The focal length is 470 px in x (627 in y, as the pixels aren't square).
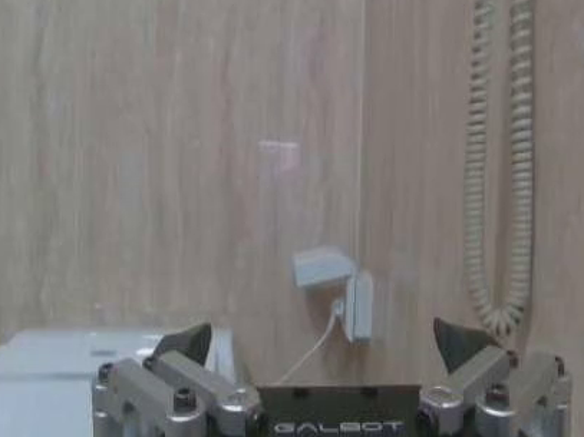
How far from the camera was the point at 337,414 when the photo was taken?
126mm

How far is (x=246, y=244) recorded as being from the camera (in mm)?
979

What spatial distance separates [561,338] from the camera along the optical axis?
0.988 feet

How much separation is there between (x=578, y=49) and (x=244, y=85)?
2.497 feet

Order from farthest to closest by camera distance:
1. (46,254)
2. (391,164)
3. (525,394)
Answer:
(46,254) > (391,164) > (525,394)

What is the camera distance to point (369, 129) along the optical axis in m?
0.91

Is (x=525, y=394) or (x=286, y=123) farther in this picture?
(x=286, y=123)

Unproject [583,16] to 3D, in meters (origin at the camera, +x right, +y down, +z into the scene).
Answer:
(0.193, -0.101, 0.292)

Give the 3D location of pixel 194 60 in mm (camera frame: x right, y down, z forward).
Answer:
(-209, -255, 980)

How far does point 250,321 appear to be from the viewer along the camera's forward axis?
0.97 metres

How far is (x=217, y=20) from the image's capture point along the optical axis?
0.98m

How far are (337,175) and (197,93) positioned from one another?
1.072ft

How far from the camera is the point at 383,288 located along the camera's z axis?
77.1cm

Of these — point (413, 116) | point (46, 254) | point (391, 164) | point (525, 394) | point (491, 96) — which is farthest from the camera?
point (46, 254)

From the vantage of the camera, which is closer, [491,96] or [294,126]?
[491,96]

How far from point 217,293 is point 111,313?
0.716 ft

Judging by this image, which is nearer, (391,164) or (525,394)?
(525,394)

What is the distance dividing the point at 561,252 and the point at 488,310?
9.8 centimetres

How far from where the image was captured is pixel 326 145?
38.73 inches

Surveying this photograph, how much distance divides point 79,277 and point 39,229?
0.358 feet

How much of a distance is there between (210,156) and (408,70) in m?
0.47

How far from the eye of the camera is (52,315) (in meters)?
0.95

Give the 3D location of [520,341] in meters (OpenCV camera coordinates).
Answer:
(0.176, 0.071, 0.352)
